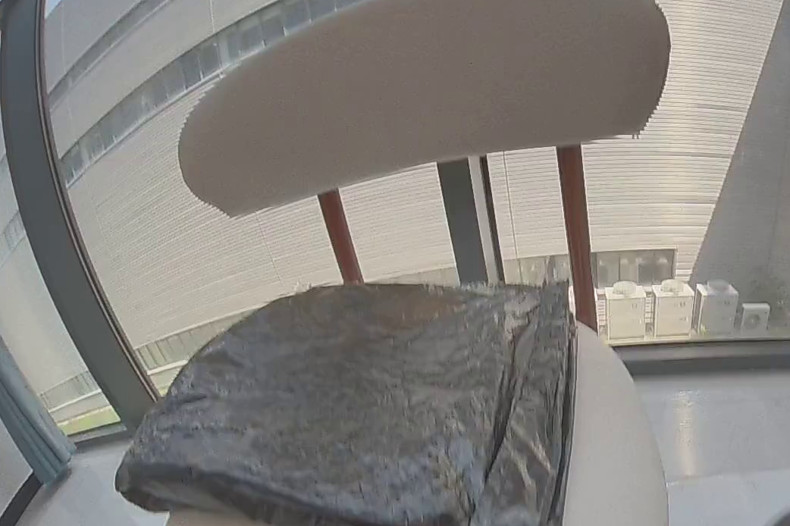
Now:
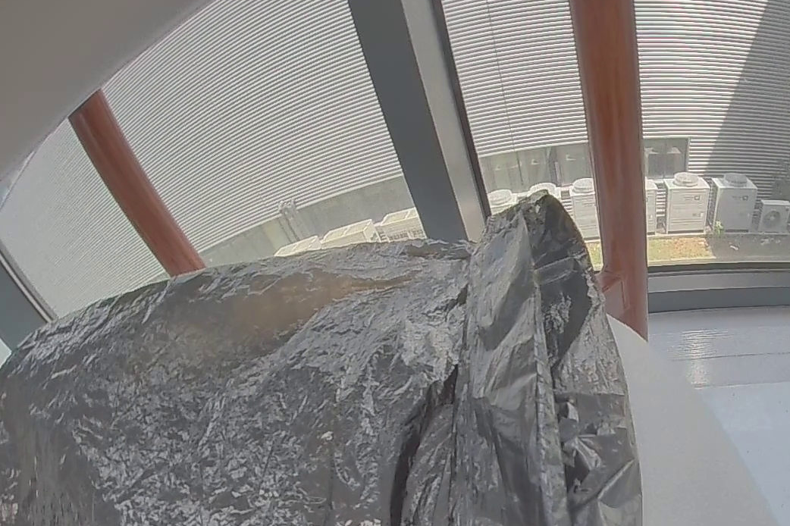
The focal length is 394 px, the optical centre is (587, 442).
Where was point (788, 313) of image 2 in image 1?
[732, 376]
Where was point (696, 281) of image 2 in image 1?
[665, 354]
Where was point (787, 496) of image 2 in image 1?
[722, 493]
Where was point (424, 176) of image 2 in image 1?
[469, 266]
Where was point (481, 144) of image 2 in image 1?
[506, 247]
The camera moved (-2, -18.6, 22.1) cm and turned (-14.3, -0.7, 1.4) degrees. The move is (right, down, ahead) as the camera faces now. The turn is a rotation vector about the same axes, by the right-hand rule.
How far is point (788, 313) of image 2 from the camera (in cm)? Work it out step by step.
Match in image 1: (732, 376)
Lens distortion: too large to triangulate
Depth: about 82.7 cm
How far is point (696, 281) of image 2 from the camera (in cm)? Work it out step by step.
Match in image 1: (665, 354)
Lens distortion: too large to triangulate
Depth: about 78.3 cm
